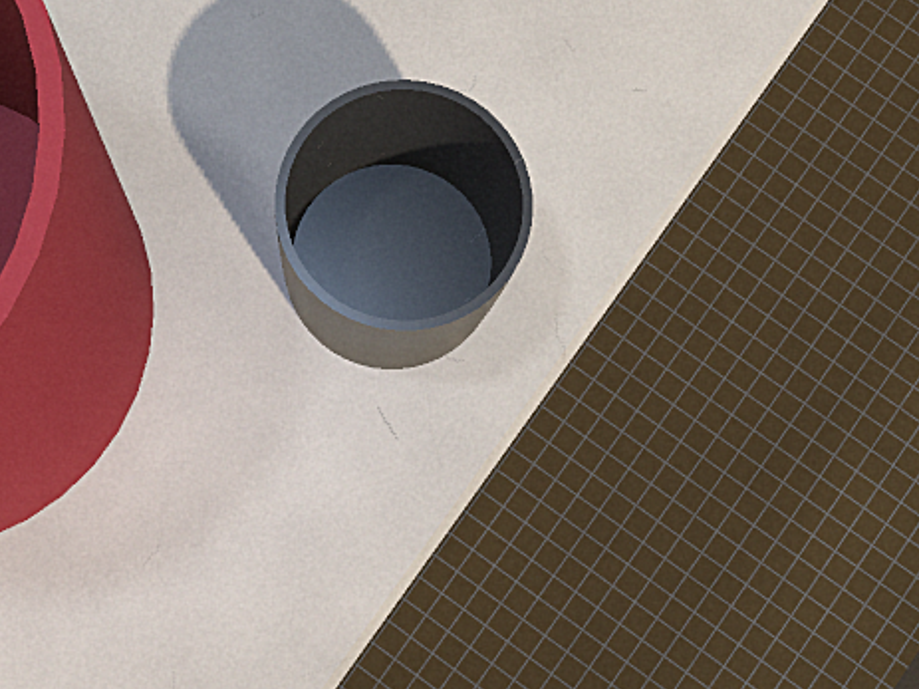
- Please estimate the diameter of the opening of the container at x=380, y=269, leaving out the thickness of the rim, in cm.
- Around 3.8 cm
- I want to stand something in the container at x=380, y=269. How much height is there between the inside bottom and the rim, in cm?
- Around 4.1 cm
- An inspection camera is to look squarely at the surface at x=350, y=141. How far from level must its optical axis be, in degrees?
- Around 1 deg
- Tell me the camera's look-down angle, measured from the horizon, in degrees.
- Around 79 deg
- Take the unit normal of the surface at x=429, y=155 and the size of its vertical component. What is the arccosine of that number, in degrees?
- Around 89 deg
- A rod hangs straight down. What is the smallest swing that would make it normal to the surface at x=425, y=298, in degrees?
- Around 0 deg
